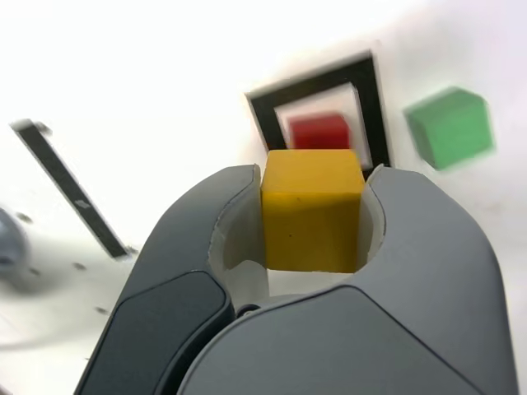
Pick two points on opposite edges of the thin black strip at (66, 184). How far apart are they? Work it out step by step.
Actual span ≈ 14.8 cm
Opposite edges: (20, 122), (121, 256)
Span in pixels = √((121 - 20)² + (256 - 122)²) = 168 px
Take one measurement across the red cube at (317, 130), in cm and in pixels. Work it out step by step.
Actual span ≈ 4.5 cm
Opposite edges: (290, 130), (349, 130)
Span in pixels = 349 - 290 = 59 px
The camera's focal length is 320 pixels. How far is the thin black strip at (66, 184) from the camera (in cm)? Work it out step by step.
Distance = focal length · actual span / span in pixels = 320 · 14.8 / 168 = 28.2 cm
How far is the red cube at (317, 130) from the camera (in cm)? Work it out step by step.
Distance = focal length · actual span / span in pixels = 320 · 4.5 / 59 = 24.4 cm
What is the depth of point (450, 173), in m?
0.274
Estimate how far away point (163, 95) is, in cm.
24.7
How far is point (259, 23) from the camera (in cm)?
22.2
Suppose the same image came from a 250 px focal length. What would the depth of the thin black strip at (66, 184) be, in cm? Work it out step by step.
Distance = focal length · actual span / span in pixels = 250 · 14.8 / 168 = 22.0 cm
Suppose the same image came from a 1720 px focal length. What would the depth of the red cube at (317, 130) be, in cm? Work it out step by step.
Distance = focal length · actual span / span in pixels = 1720 · 4.5 / 59 = 131.2 cm
